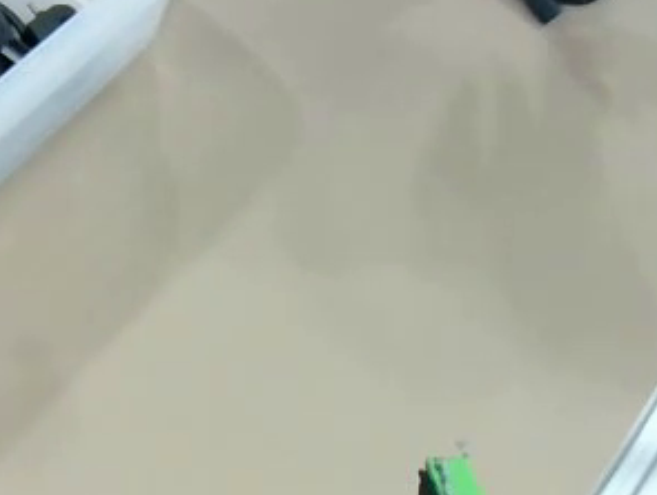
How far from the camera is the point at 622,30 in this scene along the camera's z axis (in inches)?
23.24

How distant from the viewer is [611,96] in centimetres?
56.2

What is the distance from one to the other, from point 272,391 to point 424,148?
0.18 meters

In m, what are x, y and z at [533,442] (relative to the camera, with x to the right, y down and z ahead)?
(0.122, 0.110, 0.455)

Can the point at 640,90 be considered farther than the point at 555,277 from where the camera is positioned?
Yes

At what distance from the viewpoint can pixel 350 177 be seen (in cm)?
48.0

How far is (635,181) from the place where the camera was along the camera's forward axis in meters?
0.54

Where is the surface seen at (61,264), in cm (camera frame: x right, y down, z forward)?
(-14.3, 0.8, 41.7)

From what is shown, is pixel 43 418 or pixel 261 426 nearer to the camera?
pixel 43 418

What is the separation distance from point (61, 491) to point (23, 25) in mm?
266

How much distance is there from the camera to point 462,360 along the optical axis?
460mm

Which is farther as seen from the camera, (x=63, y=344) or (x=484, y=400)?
(x=484, y=400)

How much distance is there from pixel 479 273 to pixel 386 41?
0.536 feet

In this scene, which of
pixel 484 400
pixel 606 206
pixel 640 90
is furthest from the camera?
pixel 640 90

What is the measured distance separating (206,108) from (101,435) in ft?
0.66

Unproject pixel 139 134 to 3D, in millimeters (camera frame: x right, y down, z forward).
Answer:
(-107, -66, 455)

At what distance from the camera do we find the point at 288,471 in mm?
412

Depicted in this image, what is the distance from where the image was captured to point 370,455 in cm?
42.7

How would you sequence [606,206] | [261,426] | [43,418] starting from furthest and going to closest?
1. [606,206]
2. [261,426]
3. [43,418]

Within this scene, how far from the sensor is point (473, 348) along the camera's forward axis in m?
0.46

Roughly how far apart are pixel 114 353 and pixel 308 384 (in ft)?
0.34

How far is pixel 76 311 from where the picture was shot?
0.41 meters

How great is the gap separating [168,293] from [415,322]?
141 mm
